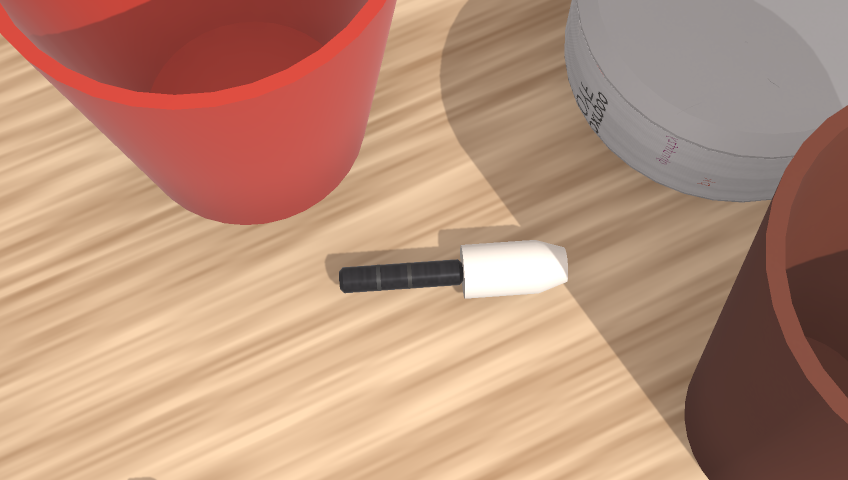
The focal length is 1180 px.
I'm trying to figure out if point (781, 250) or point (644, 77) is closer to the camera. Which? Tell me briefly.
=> Point (781, 250) is nearer.
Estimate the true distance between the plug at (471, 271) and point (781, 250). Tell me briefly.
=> Just about 10.8 cm.
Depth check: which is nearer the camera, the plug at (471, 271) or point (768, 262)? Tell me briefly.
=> point (768, 262)
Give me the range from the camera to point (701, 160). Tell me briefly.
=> I'd say 27.9 cm.
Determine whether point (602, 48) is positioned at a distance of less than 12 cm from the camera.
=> no
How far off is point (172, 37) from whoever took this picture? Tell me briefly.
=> The camera is 30.7 cm from point (172, 37).
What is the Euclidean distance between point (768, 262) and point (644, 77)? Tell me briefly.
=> About 10.2 cm, straight-line.
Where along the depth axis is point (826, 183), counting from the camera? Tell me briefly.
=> Maybe 21.1 cm.
